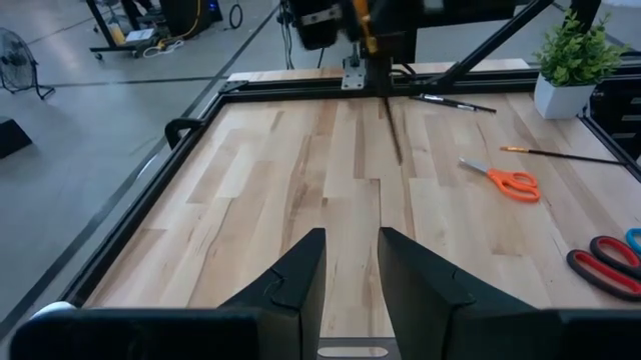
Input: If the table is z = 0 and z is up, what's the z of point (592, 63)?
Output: 10cm
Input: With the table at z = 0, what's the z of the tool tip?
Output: 26cm
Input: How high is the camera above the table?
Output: 34cm
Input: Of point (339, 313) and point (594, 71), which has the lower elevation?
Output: point (339, 313)
